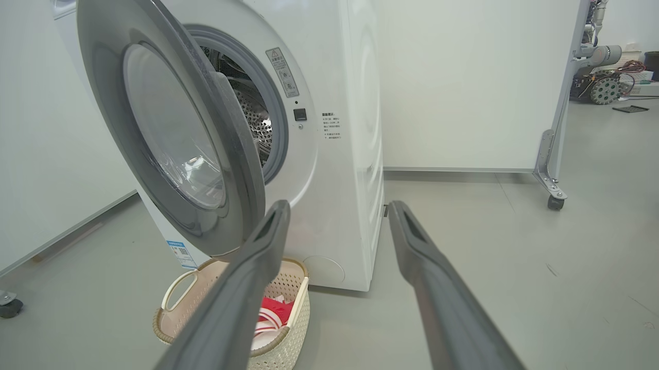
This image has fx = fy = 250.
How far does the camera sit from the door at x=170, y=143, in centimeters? 48.3 cm
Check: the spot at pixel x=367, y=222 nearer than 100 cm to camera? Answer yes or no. yes
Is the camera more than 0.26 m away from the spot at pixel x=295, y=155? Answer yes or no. yes
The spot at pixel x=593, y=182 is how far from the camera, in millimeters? 923 mm
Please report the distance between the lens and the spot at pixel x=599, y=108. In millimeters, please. 1725 mm
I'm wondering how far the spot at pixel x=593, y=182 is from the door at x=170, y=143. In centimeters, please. 140.3 cm
